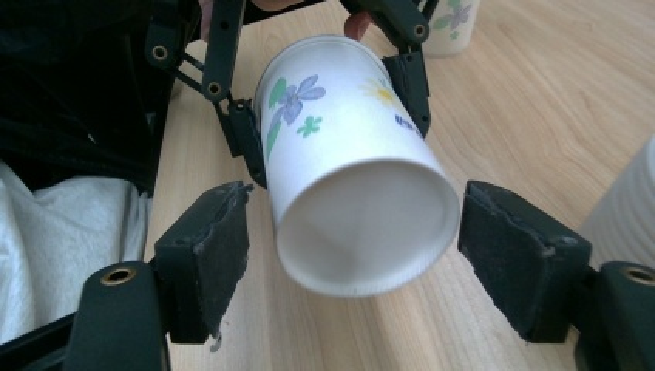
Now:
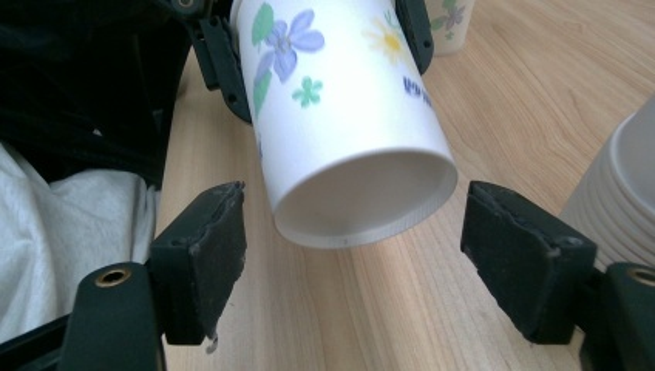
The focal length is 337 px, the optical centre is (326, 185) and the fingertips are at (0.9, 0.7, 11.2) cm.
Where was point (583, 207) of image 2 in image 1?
[611, 219]
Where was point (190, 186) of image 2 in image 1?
[184, 193]
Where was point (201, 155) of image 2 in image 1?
[195, 160]
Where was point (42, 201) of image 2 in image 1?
[24, 211]
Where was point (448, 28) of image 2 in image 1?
[453, 27]
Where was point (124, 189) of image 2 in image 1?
[114, 197]
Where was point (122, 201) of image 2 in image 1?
[111, 210]
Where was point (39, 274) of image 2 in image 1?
[15, 293]
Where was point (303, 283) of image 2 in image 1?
[303, 300]
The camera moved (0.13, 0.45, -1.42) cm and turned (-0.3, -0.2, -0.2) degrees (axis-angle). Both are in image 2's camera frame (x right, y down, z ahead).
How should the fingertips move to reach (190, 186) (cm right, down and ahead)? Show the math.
In image 1: (184, 193)
Lens distortion: small
With the camera's turn undone = (184, 193) rotated by (0.3, 0.2, 0.2) degrees = (185, 191)
Shift in x = 185 - 190 = -5 px, too small to triangulate
Estimated depth ≈ 29.3 cm
Right of the camera = (x - centre x) × depth / focal length = (190 - 326) × 29.3 / 337 = -11.8 cm
Down from the camera = (y - centre y) × depth / focal length = (186 - 185) × 29.3 / 337 = 0.1 cm
Offset = (right, down, depth) - fingertips = (-11.8, 0.1, 29.3) - (0.9, 0.7, 11.2) = (-12.7, -0.6, 18.1) cm
Between the fingers? no
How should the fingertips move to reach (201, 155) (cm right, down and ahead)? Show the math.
In image 1: (195, 160)
Lens distortion: small
With the camera's turn undone = (195, 160) rotated by (0.3, 0.2, 0.2) degrees = (196, 158)
Shift in x = 196 - 201 = -5 px, too small to triangulate
Estimated depth ≈ 31.4 cm
Right of the camera = (x - centre x) × depth / focal length = (201 - 326) × 31.4 / 337 = -11.6 cm
Down from the camera = (y - centre y) × depth / focal length = (155 - 185) × 31.4 / 337 = -2.8 cm
Offset = (right, down, depth) - fingertips = (-11.6, -2.8, 31.4) - (0.9, 0.7, 11.2) = (-12.5, -3.5, 20.2) cm
Between the fingers? no
